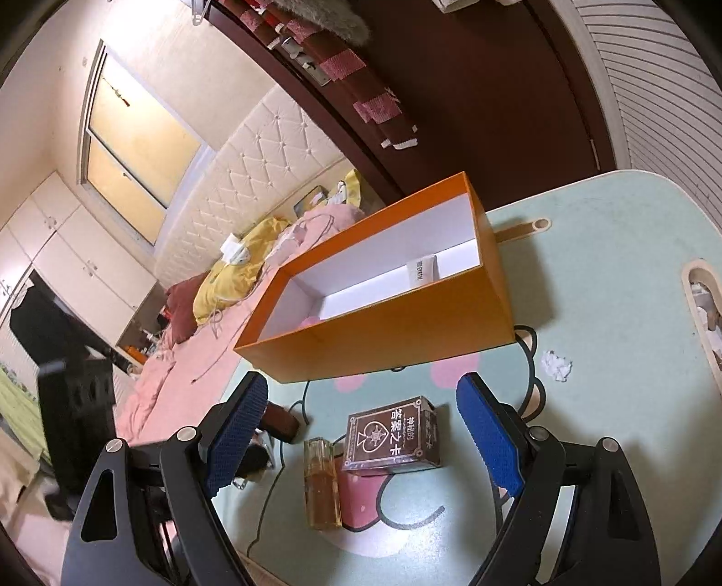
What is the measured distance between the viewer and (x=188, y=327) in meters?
1.273

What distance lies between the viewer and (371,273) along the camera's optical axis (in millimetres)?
307

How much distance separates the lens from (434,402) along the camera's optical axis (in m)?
0.167

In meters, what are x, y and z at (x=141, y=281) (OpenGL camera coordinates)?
(-1.633, 0.097, -1.622)

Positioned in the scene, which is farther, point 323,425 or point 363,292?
point 363,292

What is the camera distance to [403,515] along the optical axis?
121 millimetres

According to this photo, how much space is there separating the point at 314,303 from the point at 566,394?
295 mm

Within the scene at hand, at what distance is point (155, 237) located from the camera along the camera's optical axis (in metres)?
1.436

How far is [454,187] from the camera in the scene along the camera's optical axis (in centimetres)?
21.8

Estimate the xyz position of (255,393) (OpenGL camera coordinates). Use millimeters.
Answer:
(-39, -37, -94)

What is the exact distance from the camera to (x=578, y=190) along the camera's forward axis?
19.7 centimetres

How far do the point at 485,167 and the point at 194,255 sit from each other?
60.59 inches

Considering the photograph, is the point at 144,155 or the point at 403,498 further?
the point at 144,155

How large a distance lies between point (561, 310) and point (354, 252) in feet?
0.677

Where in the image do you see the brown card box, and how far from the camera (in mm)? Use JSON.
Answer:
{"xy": [390, 436], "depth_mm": 145}

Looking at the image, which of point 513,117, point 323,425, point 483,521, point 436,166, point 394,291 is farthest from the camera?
point 436,166

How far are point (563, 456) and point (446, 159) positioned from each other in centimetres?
85.1

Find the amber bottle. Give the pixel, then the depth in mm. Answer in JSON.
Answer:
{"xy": [323, 484], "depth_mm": 152}

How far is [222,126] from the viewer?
2.654 ft
